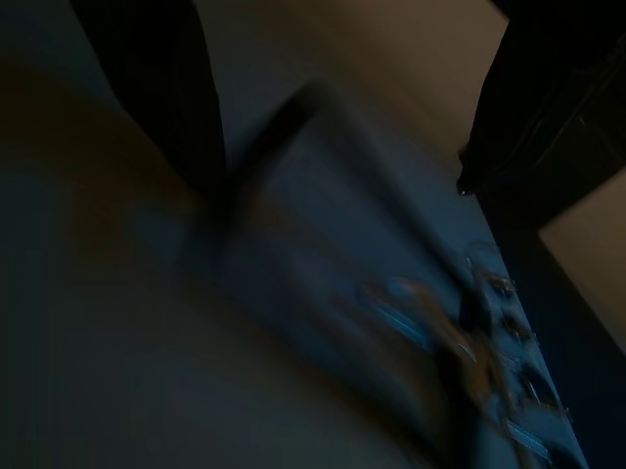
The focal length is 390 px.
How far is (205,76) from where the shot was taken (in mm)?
81

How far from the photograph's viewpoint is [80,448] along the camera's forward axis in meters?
0.077

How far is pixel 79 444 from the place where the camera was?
78 mm

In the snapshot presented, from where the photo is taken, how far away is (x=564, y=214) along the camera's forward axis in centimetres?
79.3

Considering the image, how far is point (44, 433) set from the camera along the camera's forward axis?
7.5 centimetres

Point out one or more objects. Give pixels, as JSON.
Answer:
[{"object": "blurred strap", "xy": [292, 127]}]

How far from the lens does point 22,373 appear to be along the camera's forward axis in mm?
78
